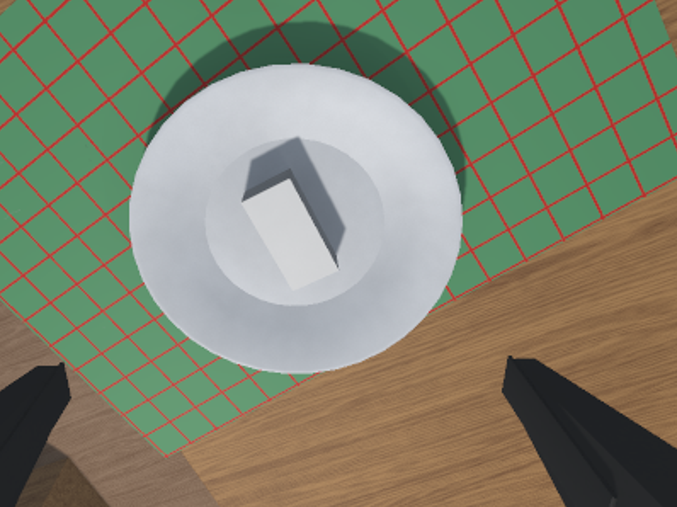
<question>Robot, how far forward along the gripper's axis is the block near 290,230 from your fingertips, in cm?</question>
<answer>~19.7 cm</answer>
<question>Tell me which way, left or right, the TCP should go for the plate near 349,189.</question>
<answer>right</answer>
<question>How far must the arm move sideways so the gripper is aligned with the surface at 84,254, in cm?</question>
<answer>left by 13.9 cm</answer>
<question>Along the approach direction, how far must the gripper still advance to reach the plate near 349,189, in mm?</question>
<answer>~218 mm</answer>
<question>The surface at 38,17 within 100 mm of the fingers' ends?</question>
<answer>nope</answer>
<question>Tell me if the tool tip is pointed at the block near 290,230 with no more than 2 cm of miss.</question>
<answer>nope</answer>
